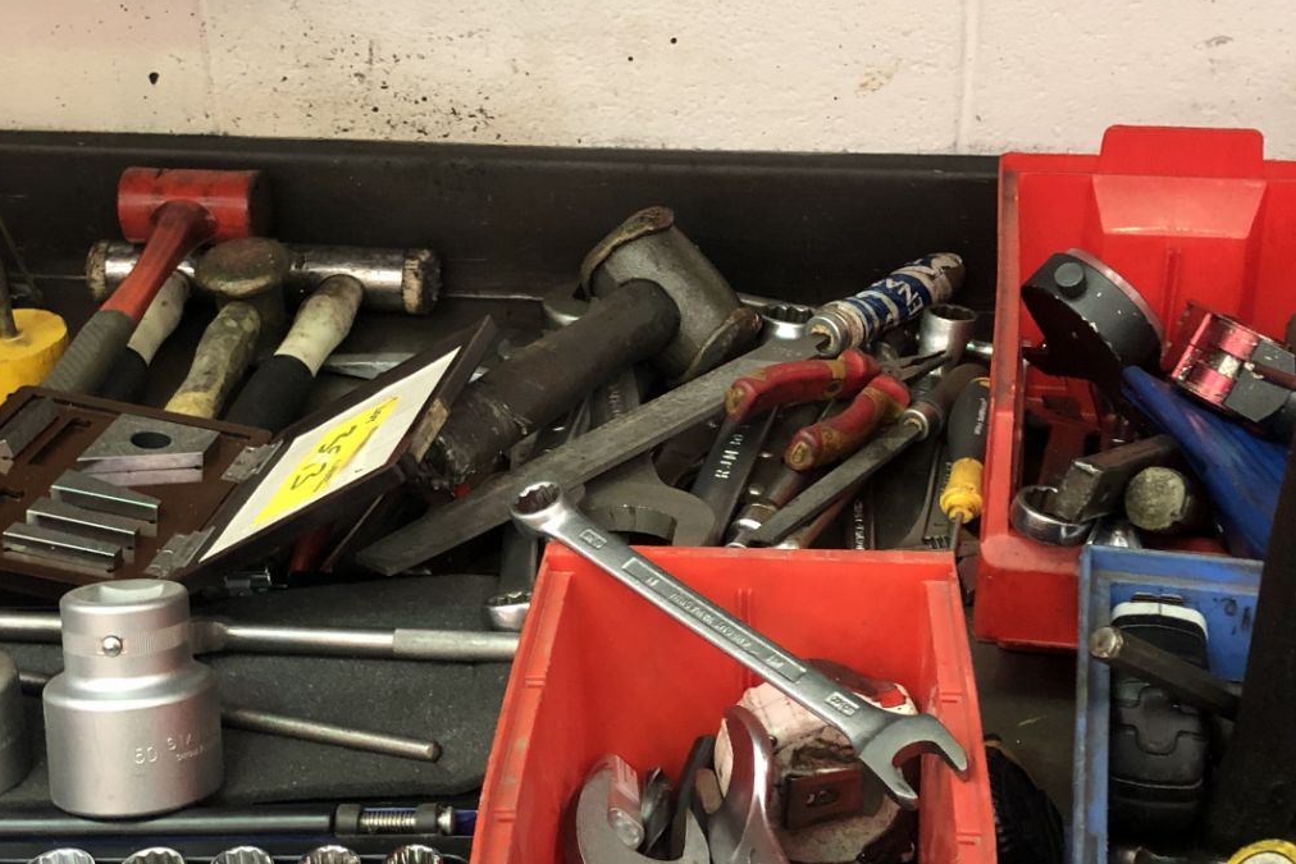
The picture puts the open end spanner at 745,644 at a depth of 0.903 m.
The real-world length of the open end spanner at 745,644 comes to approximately 0.190 m.
